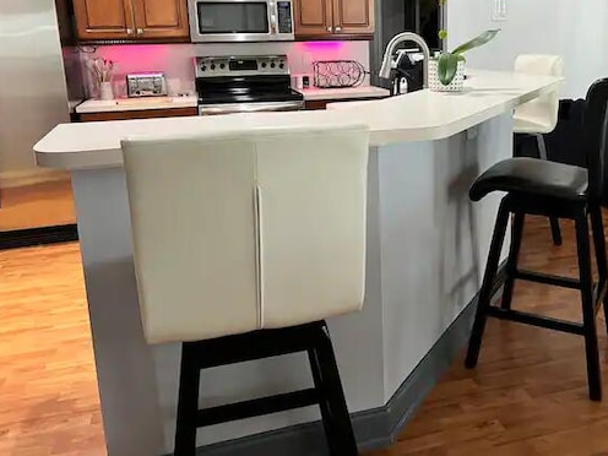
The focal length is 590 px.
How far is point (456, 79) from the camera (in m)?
2.508
